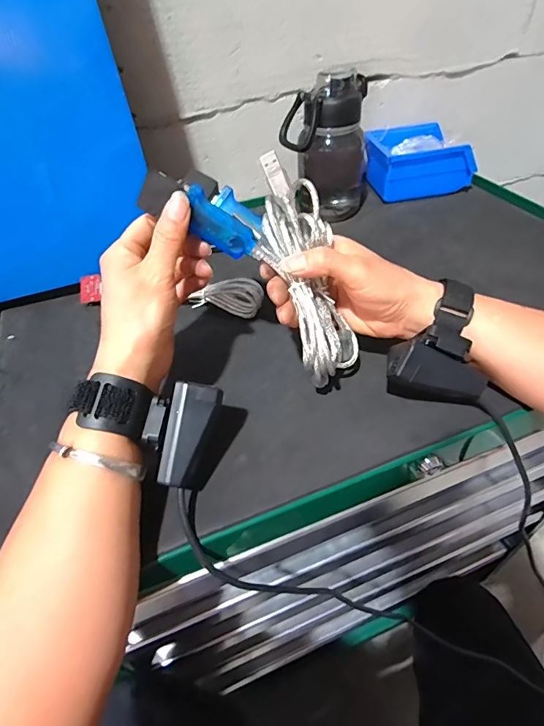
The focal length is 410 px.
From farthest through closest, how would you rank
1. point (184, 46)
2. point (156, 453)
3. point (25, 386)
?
1. point (184, 46)
2. point (25, 386)
3. point (156, 453)

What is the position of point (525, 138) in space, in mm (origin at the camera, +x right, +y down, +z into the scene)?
(883, -781, 1422)

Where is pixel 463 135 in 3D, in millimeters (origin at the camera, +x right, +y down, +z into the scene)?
(709, -838, 1507)

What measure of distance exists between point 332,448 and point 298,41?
526mm

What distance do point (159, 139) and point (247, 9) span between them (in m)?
0.18

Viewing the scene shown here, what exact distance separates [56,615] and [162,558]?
0.08 m

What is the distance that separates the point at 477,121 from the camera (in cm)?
145.9

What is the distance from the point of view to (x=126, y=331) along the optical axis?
0.26m

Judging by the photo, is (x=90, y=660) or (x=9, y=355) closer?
(x=90, y=660)

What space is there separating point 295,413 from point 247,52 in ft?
1.53

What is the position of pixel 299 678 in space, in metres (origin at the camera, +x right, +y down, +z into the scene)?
(0.062, 0.710, 0.918)

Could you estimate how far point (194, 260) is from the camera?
322mm

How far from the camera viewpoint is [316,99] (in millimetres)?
482

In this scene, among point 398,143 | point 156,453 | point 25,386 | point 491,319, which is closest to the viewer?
point 156,453

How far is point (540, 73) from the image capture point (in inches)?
48.17

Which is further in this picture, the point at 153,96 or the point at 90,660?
the point at 153,96

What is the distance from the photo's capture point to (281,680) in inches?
35.77

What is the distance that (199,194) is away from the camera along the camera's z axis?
0.29 meters

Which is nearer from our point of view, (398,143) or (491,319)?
(491,319)

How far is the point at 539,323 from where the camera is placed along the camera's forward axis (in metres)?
0.31

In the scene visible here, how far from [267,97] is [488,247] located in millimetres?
351

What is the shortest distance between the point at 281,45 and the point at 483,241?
35.9cm

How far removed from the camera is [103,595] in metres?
0.22
